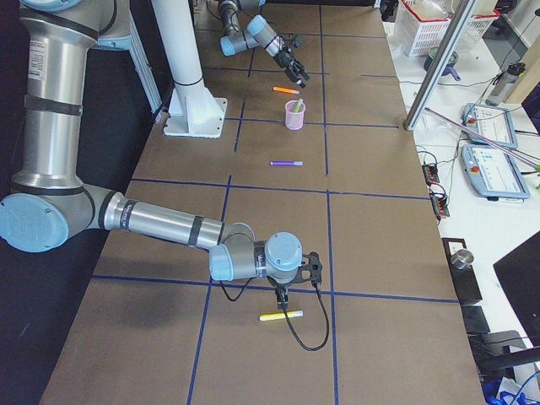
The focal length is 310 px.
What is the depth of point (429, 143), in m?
1.543
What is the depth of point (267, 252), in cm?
62.8
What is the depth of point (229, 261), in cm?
63.2
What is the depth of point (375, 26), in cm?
199.0
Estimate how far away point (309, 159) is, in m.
1.340
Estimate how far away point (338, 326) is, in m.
0.950
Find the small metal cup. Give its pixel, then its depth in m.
(462, 258), 1.093 m
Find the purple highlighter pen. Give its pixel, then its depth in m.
(272, 163), 1.319 m
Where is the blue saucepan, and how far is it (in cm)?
(449, 71), 176.6 cm
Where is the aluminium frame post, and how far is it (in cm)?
(448, 43), 109.9 cm
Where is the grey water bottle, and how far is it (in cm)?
(504, 83), 158.3 cm
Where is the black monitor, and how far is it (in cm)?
(519, 271), 90.5 cm
